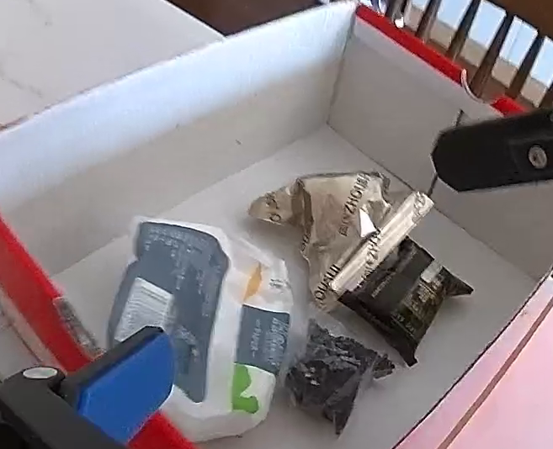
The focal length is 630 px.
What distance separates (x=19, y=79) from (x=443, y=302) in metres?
0.355

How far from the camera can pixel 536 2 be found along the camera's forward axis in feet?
2.392

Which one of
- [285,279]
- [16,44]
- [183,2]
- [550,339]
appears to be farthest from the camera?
[183,2]

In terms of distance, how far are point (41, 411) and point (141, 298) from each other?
0.636 feet

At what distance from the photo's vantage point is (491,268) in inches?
15.61

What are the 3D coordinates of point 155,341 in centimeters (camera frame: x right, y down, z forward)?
(-2.6, 2.5, 13.3)

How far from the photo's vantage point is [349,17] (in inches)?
15.89

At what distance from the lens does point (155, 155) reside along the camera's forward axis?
1.160 ft

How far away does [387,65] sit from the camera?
0.401m

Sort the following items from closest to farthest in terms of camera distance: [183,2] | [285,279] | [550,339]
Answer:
[285,279], [550,339], [183,2]

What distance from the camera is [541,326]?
1.232 feet

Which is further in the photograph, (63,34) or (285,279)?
(63,34)

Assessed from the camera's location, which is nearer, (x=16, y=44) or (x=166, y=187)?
(x=166, y=187)

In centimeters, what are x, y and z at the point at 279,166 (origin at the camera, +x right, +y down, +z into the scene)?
(0.2, -3.9, 43.4)

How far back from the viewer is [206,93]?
13.95 inches

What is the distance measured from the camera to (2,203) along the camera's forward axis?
0.285 m

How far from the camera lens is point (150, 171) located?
35.8 cm

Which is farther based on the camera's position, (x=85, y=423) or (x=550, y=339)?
(x=550, y=339)

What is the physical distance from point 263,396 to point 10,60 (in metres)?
0.358

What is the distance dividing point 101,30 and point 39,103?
0.112 m

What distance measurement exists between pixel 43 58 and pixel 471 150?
0.422 metres

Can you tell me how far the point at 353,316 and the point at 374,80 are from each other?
164 millimetres

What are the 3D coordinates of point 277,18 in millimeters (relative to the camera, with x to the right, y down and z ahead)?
(-9, -691, 2054)
